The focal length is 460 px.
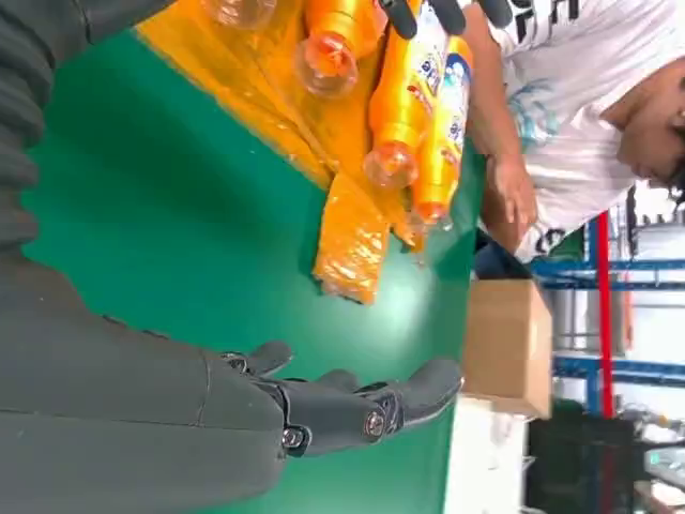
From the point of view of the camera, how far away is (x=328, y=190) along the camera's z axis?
50.1 cm

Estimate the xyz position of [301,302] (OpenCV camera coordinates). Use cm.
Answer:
(-4.1, 4.5, 46.0)

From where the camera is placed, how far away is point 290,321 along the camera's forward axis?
44.4 centimetres

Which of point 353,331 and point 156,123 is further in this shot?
point 353,331

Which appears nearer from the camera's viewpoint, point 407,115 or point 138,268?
point 138,268

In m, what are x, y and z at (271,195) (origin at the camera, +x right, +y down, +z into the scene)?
(-0.066, -0.057, 0.429)

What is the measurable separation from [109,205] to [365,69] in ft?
1.205

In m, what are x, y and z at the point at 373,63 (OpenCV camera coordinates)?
(0.037, -0.237, 0.567)

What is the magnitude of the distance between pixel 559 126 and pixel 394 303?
1.615 feet

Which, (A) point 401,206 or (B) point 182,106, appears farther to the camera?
(A) point 401,206

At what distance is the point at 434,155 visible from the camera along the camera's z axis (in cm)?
59.4

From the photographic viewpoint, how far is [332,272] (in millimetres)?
490

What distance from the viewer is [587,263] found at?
2290mm

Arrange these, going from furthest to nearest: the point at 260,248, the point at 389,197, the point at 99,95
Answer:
the point at 389,197
the point at 260,248
the point at 99,95

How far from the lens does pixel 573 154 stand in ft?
2.749

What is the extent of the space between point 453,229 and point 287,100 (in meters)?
0.428

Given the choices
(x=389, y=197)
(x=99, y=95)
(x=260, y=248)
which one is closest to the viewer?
(x=99, y=95)

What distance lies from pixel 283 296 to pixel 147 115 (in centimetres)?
19.3

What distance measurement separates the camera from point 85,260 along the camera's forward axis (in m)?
0.283

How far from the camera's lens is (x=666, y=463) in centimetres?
313.1

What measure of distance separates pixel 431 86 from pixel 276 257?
11.35 inches

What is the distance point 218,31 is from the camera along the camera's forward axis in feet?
1.246

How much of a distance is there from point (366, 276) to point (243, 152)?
0.212m
